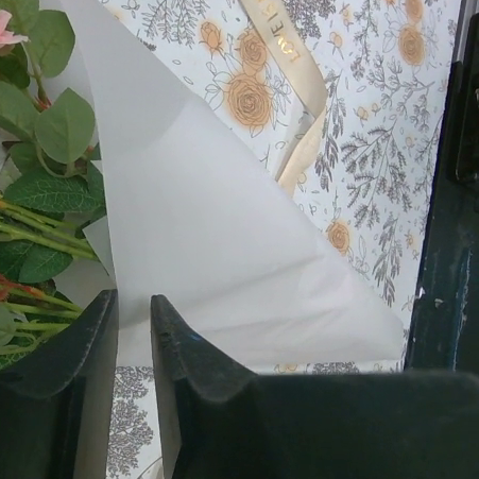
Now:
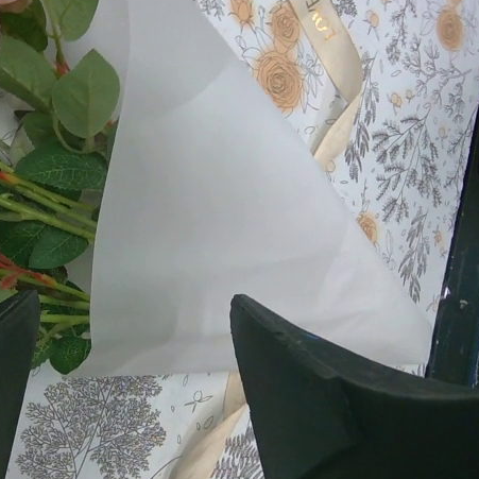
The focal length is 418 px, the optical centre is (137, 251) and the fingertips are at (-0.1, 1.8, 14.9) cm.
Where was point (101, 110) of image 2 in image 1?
[79, 139]
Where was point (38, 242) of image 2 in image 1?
[27, 259]
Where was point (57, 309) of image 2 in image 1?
[48, 318]
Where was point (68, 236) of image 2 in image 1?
[54, 252]
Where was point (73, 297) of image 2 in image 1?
[61, 308]
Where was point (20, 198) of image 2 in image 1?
[10, 220]
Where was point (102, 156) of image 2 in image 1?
[83, 179]
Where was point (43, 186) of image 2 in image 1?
[29, 209]
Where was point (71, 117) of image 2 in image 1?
[53, 145]
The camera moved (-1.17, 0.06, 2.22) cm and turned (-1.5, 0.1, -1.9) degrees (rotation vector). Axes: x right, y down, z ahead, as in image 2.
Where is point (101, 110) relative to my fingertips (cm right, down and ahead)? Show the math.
Same point in image 1: (79, 139)
Lens distortion: small
Without the rotation = (79, 139) rotated by (1.5, -0.1, 1.9) degrees = (82, 125)
Parallax in x = 82 - 101 = -19 px
Pixels from centre = 82 - 137 = -55 px
Depth = (focal length × move right - pixels from centre × move ahead) / parallax = (418 × (-1.17) - (-55) × 2.22) / (-19) = (-489.06 - (-122.1)) / (-19) = -366.96 / (-19) = 19.3 cm
Right of the camera = (x - centre x) × depth / focal length = (101 - 137) × 19.3 / 418 = -1.7 cm
Down from the camera = (y - centre y) × depth / focal length = (110 - 251) × 19.3 / 418 = -6.5 cm
From the fingertips = (right, down, depth) - fingertips = (-1.7, -6.5, 19.3) - (-0.1, 1.8, 14.9) = (-1.6, -8.3, 4.4) cm
If I closed now, would that point be between the fingertips? no
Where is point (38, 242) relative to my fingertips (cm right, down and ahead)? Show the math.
Same point in image 1: (27, 259)
Lens distortion: small
Without the rotation = (27, 259) rotated by (1.5, -0.1, 1.9) degrees = (26, 244)
Parallax in x = 26 - 38 = -12 px
Pixels from centre = 26 - 137 = -111 px
Depth = (focal length × move right - pixels from centre × move ahead) / parallax = (418 × (-1.17) - (-111) × 2.22) / (-12) = (-489.06 - (-246.42)) / (-12) = -242.64 / (-12) = 20.2 cm
Right of the camera = (x - centre x) × depth / focal length = (38 - 137) × 20.2 / 418 = -4.8 cm
Down from the camera = (y - centre y) × depth / focal length = (242 - 251) × 20.2 / 418 = -0.4 cm
From the fingertips = (right, down, depth) - fingertips = (-4.8, -0.4, 20.2) - (-0.1, 1.8, 14.9) = (-4.7, -2.2, 5.3) cm
If I closed now, would that point be between the fingertips? no
